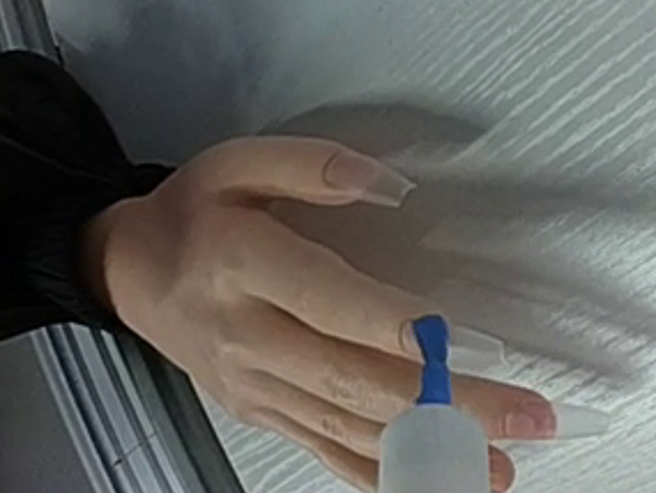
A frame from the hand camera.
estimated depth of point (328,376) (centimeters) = 19.6
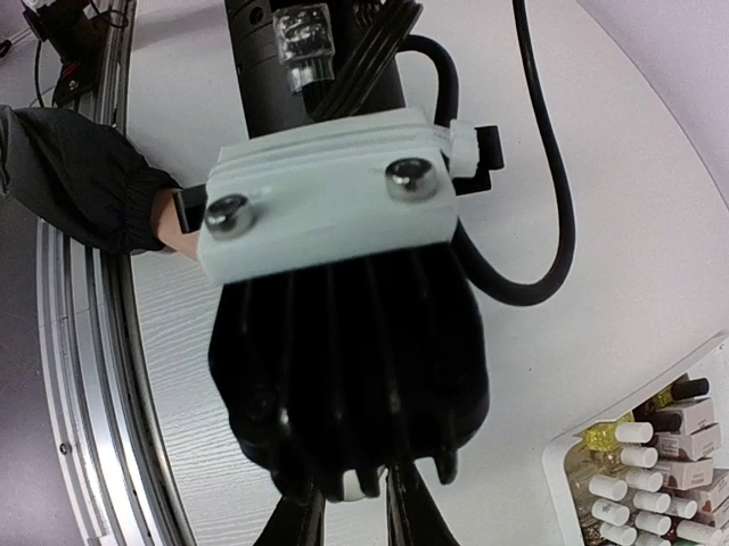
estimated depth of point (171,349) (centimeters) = 30.5
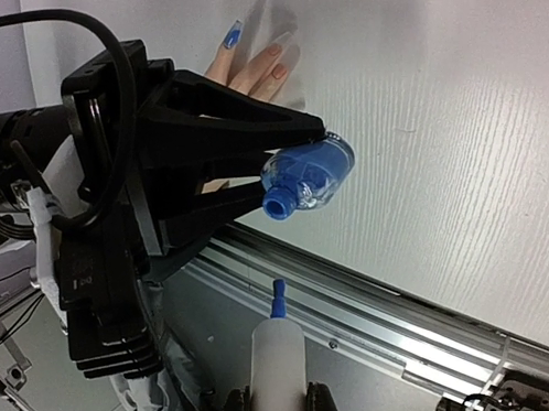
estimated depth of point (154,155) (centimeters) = 14.2
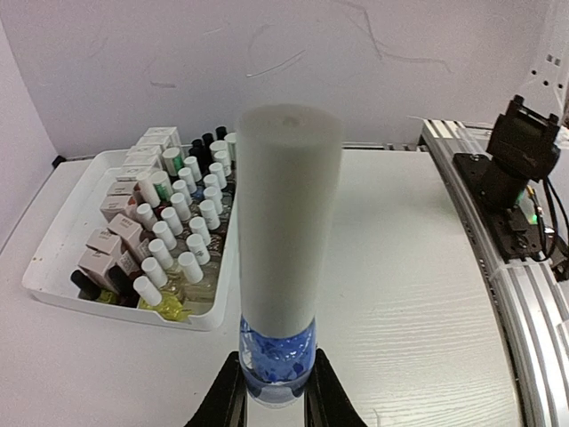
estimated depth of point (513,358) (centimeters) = 22.0
